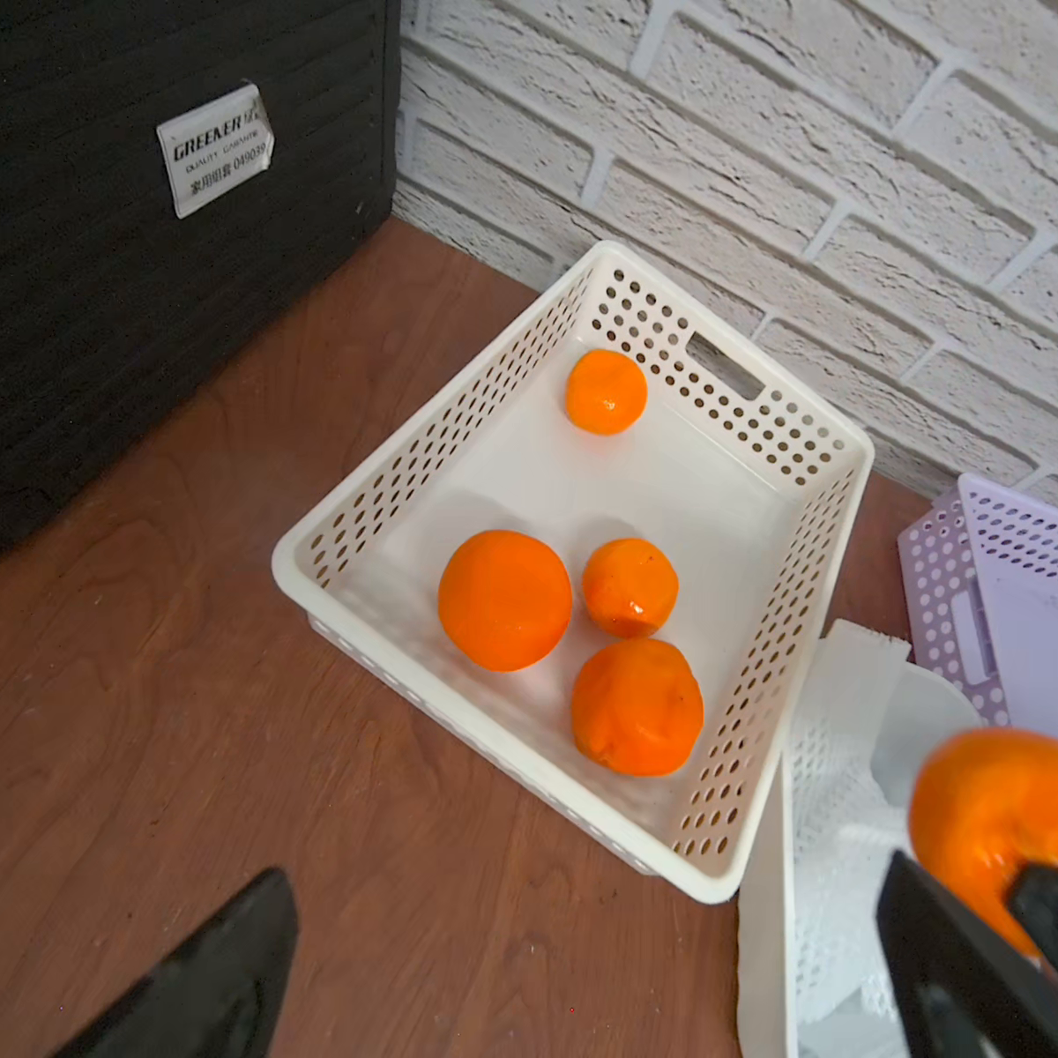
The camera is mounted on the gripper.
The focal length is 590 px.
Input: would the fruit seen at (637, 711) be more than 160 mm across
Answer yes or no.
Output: no
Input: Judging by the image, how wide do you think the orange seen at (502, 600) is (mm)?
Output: Somewhere near 73 mm.
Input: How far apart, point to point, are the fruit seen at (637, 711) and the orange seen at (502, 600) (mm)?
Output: 90 mm
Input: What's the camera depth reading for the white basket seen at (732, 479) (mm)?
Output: Depth: 494 mm.
